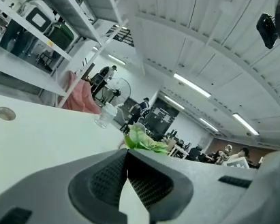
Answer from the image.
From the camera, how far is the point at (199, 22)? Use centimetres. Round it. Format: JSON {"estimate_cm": 134}
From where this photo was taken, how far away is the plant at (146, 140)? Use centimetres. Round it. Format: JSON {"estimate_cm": 36}
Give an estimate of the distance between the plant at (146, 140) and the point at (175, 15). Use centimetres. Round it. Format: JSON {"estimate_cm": 232}
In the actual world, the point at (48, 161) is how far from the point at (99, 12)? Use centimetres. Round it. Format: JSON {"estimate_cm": 182}
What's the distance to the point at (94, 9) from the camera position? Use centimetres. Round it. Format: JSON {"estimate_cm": 98}
